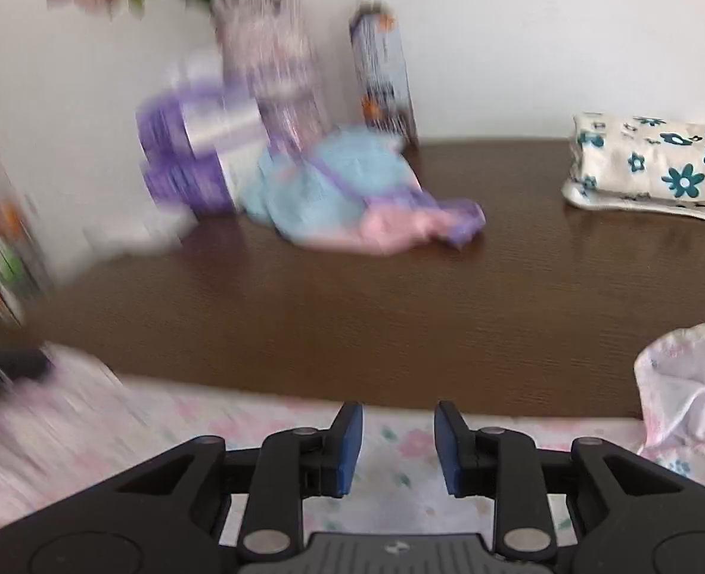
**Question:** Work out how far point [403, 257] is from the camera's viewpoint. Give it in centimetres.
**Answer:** 31.3 centimetres

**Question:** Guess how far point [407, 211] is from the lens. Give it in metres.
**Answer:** 0.332 metres

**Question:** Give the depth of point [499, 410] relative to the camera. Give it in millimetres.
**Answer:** 182 millimetres

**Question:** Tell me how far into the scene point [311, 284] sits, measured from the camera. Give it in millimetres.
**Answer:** 310 millimetres

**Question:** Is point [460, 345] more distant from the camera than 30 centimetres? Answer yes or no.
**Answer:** no

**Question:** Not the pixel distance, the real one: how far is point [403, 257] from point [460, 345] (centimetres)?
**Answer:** 10.5 centimetres

